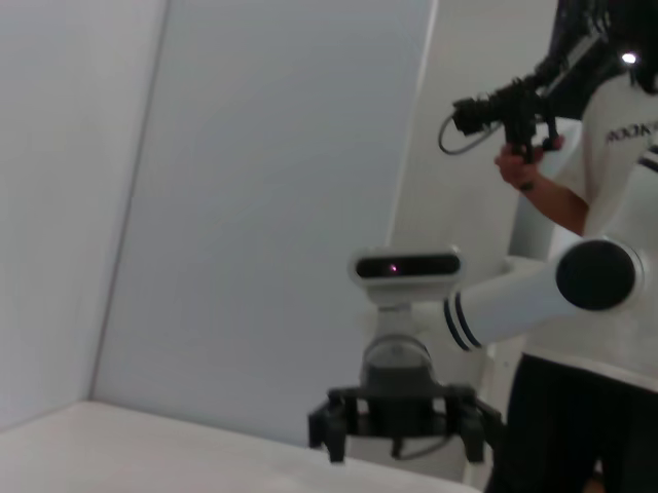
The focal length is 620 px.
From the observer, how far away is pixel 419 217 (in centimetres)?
181.6

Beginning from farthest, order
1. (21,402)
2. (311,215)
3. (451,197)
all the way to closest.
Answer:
(451,197) > (311,215) > (21,402)

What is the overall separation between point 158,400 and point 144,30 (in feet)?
1.760

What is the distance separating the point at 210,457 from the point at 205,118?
1.543 ft

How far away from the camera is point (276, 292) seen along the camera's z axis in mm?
902

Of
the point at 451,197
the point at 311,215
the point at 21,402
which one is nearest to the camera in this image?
the point at 21,402

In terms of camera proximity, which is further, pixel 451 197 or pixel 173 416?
pixel 451 197

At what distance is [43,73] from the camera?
692mm

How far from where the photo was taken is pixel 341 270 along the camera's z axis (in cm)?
89.4

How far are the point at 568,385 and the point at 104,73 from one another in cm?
85.9

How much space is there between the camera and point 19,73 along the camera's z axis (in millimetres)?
650

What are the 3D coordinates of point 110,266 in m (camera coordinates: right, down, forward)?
(-0.308, 0.026, 0.918)

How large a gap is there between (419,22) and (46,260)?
590 mm

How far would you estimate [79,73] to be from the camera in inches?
30.01

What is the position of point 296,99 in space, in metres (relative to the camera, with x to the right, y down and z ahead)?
(-0.037, -0.216, 0.901)

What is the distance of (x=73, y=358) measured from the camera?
87.0 centimetres

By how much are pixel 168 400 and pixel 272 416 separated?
6.15 inches

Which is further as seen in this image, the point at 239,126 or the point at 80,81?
the point at 239,126

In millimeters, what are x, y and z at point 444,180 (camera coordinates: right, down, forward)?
(357, -201, 1824)

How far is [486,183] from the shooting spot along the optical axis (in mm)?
1803

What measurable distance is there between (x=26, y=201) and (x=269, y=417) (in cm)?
44.0

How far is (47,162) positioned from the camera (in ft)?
2.388

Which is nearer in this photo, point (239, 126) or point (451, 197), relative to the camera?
point (239, 126)
